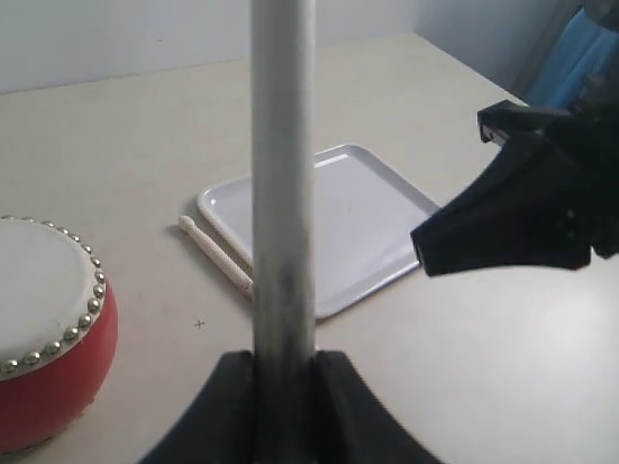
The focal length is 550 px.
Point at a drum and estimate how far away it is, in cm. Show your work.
Position in the image: (18, 309)
Endpoints: (19, 219), (19, 449)
Size in the image = 449 − 219 = 230 px
Actual size ≈ 14.3 cm
Depth = focal length × actual size / size in the image = 550 × 14.3 / 230 = 34.2 cm
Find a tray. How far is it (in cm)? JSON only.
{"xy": [367, 208], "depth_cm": 62.5}
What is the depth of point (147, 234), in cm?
52.8
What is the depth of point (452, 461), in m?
0.422
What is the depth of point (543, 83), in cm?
148.4
